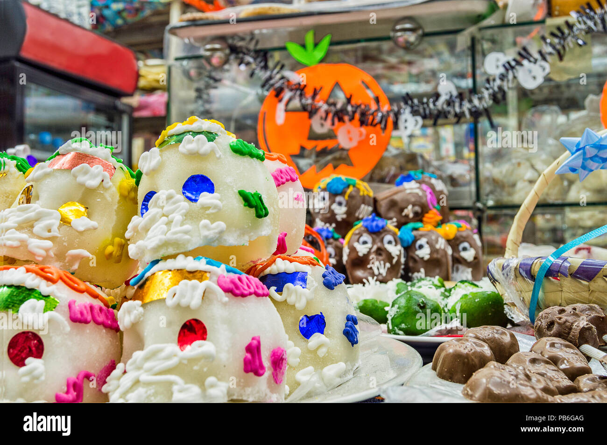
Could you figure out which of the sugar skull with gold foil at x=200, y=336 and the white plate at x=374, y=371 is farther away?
white plate
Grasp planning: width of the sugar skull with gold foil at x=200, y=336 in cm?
7.6
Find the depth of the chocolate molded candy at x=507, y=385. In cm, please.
33.2
